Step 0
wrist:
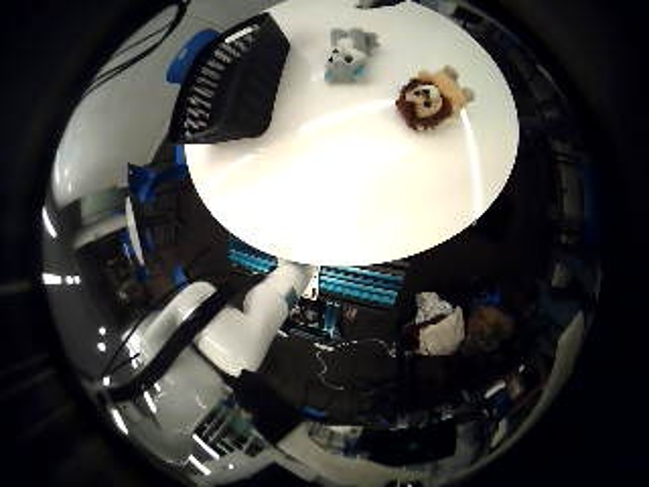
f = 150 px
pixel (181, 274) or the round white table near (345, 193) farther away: pixel (181, 274)
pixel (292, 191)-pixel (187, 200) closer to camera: pixel (292, 191)
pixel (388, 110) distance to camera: 0.227 metres
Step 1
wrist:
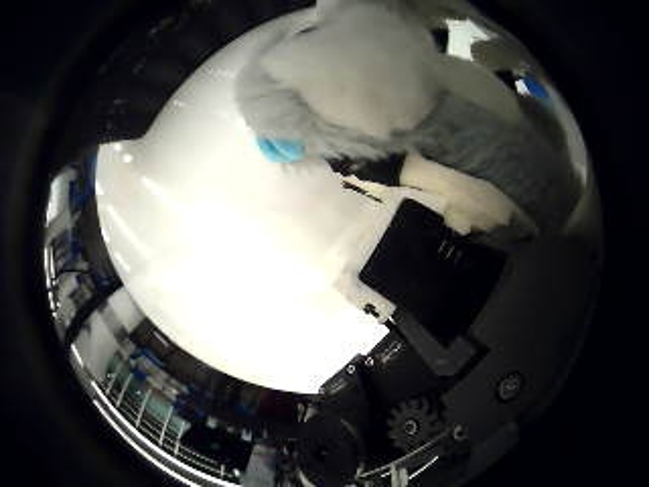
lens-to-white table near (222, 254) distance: 0.136 metres
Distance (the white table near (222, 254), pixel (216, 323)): 0.116 metres
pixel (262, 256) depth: 0.136 metres
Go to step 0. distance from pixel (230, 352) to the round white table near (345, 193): 0.348 metres
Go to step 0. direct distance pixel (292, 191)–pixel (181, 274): 2.017 metres
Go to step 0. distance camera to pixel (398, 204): 0.278 metres
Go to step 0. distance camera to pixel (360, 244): 0.327 metres
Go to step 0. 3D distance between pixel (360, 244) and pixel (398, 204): 0.116 metres
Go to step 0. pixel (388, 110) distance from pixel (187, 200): 2.714 metres
